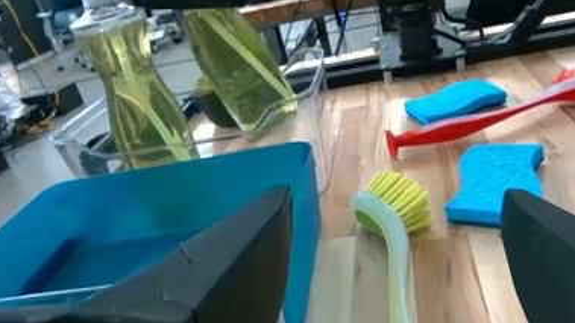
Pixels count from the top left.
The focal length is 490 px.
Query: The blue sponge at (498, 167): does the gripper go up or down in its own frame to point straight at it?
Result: Shift down.
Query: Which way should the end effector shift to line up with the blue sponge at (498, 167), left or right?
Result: Right.
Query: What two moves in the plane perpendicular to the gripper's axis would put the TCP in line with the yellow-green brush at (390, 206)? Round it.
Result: Go 1 centimeter right and 13 centimeters down.
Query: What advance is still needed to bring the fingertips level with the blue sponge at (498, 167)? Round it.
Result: 30 centimeters from the fingertips.
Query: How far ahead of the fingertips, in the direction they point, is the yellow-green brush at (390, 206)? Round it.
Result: It's 24 centimeters.
